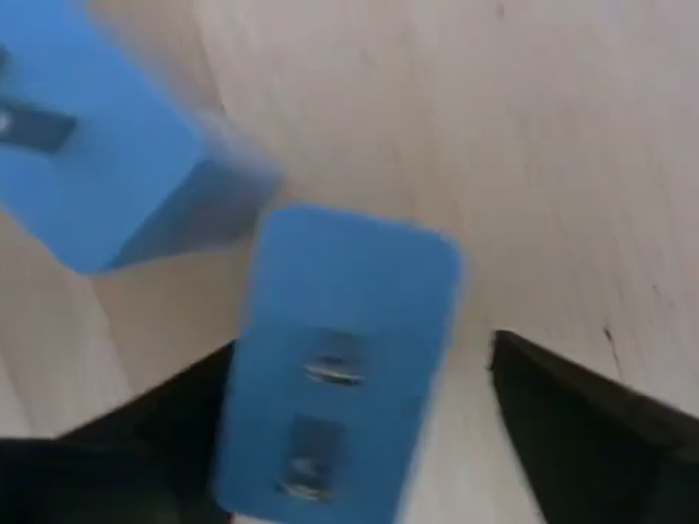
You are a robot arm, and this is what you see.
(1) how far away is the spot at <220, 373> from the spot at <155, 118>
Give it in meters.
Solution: 0.041 metres
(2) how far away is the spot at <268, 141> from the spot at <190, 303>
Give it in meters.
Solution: 0.046 metres
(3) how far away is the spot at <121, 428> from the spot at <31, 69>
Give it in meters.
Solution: 0.050 metres
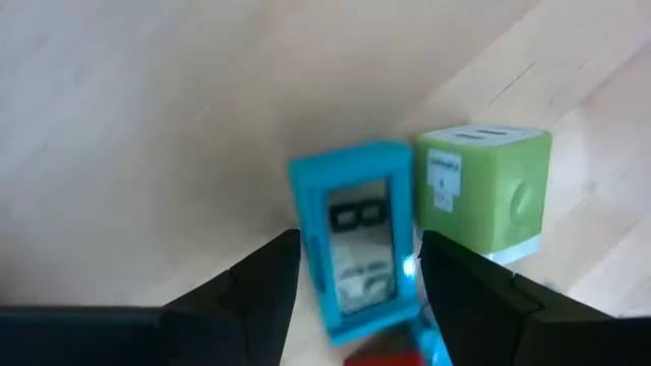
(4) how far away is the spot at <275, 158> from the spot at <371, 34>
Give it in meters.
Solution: 0.049 metres
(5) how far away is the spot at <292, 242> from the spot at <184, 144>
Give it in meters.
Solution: 0.041 metres
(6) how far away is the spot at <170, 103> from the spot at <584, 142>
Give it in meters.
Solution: 0.171 metres
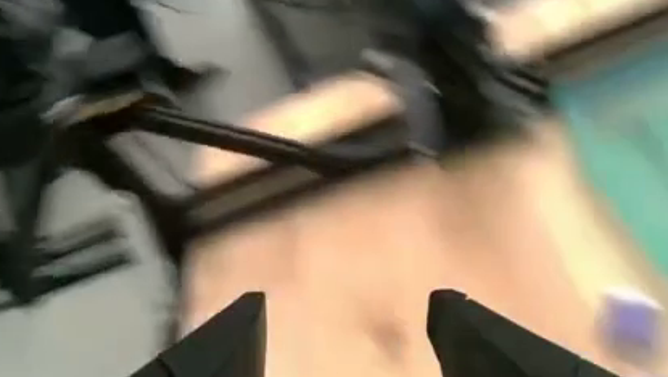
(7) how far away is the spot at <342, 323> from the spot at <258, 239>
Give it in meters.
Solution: 0.164 metres
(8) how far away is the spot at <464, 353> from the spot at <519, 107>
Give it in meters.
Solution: 0.498 metres
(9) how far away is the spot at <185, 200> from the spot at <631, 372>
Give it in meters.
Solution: 0.501 metres
